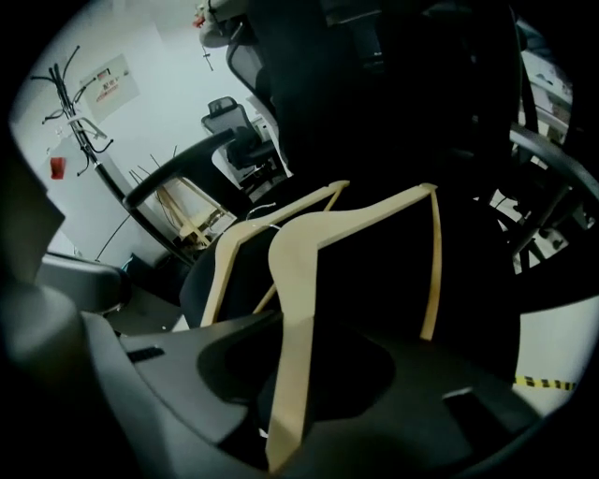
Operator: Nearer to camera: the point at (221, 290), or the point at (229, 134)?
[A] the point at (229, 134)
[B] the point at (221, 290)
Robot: B
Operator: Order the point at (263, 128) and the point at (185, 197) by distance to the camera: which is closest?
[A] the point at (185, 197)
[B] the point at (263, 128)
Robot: A
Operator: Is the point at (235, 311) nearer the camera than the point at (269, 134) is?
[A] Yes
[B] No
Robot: A
